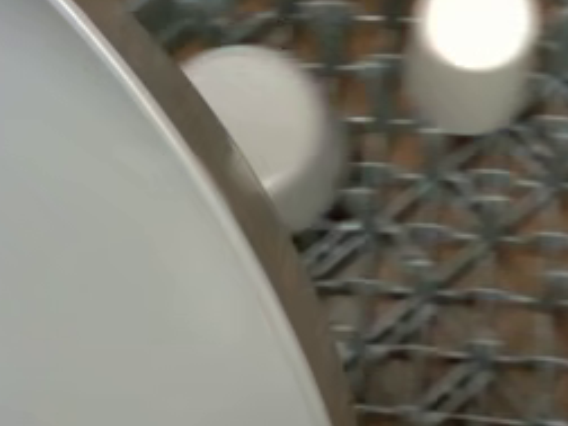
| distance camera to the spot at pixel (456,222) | 18.1 in. |
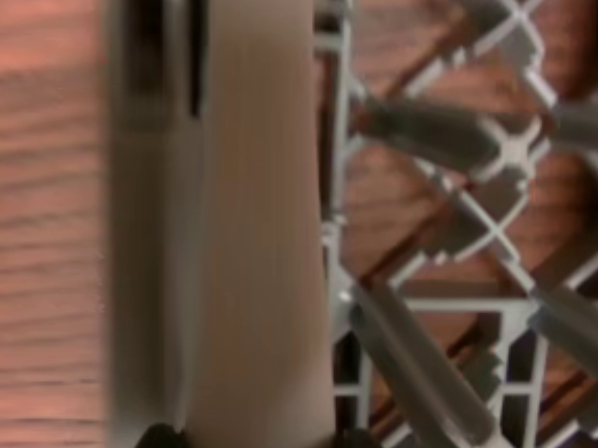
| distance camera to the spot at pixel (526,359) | 8.1 in. |
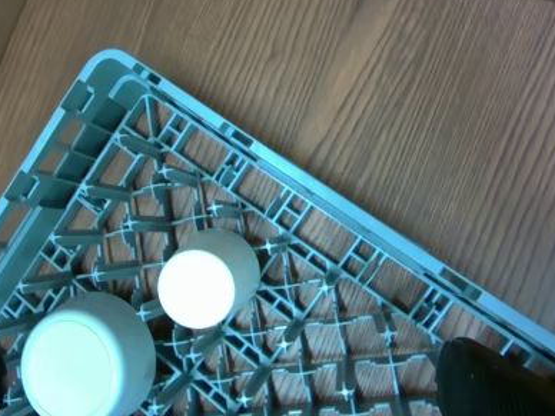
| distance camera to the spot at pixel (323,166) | 17.8 in. |
